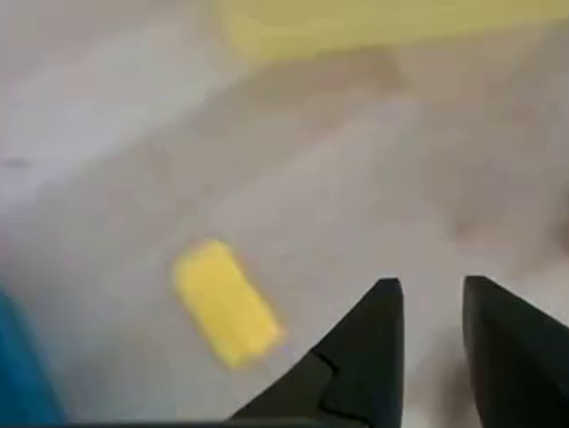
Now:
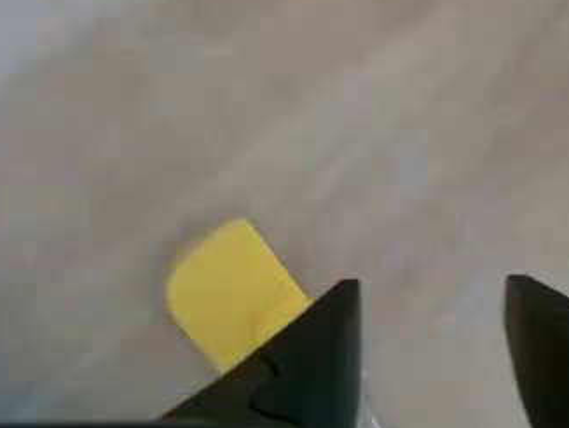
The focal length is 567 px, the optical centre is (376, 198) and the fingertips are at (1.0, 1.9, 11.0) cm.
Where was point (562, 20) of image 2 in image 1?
[427, 134]
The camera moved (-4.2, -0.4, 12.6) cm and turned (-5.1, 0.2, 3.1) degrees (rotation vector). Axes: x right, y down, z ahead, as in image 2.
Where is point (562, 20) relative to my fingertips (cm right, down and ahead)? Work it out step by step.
Same point in image 1: (427, 134)
Lens distortion: small
With the camera's turn undone = (427, 134) rotated by (5.1, -0.2, -3.1) degrees = (421, 80)
Disparity in x = 421 − 562 = -141 px
Pixels from centre = 421 − 376 = 45 px
Depth = (focal length × move right − pixels from centre × move ahead) / disparity = (567 × (-4.2) − 45 × 12.6) / (-141) = (-2381.4 − 567) / (-141) = -2948.4 / (-141) = 20.9 cm
Right of the camera = (x − centre x) × depth / focal length = (562 − 376) × 20.9 / 567 = 6.9 cm
Down from the camera = (y − centre y) × depth / focal length = (20 − 198) × 20.9 / 567 = -6.6 cm
From the fingertips = (right, down, depth) − fingertips = (6.9, -6.6, 20.9) − (1.0, 1.9, 11.0) = (5.9, -8.5, 9.9) cm
Between the fingers? no
